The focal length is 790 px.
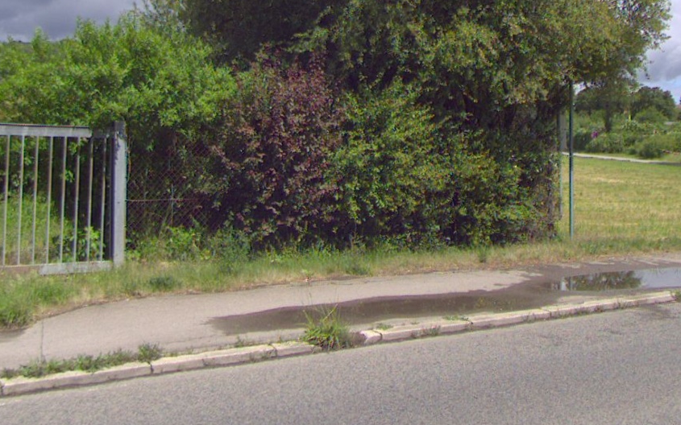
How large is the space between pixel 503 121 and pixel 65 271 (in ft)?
26.9

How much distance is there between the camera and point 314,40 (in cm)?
1135

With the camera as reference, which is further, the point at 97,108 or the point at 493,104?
the point at 493,104

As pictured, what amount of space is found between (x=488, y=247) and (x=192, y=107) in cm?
452

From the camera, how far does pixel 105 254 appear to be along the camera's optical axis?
9.56 m

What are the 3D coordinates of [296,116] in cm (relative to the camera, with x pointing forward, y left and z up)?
(1005, 57, 118)

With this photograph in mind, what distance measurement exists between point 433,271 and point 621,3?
704cm

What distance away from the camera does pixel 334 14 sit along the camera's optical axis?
1093cm

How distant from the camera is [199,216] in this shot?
11.3m

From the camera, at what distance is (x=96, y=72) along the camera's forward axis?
31.8ft

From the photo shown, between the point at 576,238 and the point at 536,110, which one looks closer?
the point at 576,238

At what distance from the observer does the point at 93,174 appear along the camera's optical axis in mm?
10019

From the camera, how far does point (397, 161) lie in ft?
34.5

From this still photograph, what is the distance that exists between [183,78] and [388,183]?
3.15 metres

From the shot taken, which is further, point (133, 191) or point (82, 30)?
point (133, 191)

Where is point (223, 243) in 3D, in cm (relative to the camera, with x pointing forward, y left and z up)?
(1000, 148, -37)

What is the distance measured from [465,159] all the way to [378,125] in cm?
164

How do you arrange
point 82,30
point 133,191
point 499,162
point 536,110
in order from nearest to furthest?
point 82,30
point 133,191
point 499,162
point 536,110

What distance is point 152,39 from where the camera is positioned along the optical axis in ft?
32.6

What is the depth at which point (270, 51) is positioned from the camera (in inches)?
478

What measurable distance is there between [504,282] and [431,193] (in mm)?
2694

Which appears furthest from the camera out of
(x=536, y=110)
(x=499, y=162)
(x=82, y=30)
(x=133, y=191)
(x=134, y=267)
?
(x=536, y=110)

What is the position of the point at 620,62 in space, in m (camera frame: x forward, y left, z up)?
(13.46, -4.69, 2.44)
